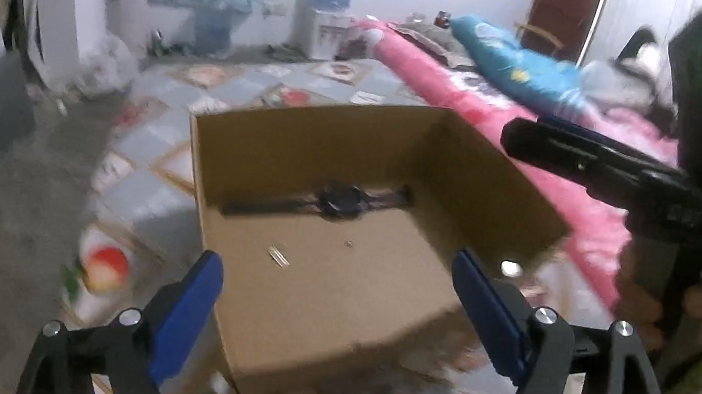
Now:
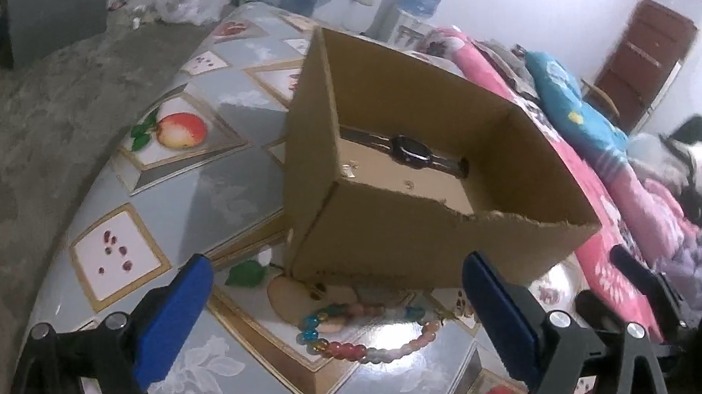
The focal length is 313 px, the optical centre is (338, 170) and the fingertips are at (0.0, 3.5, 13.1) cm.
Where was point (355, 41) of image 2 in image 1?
[228, 116]
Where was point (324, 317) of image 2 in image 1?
out of view
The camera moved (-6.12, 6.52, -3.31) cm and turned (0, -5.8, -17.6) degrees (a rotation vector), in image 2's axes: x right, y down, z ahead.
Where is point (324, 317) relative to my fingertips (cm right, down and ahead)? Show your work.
Match in image 1: out of view, so can't triangulate
Depth by eye ≈ 20.4 cm
Right of the camera ≈ -1.0 cm
Down from the camera ≈ 10.4 cm
From the fingertips = (right, down, depth) - fingertips = (-1.0, 10.4, 20.4) - (0.0, 3.5, 13.1) = (-1.0, 6.9, 7.3) cm
Would the fingertips close on that exact spot? no
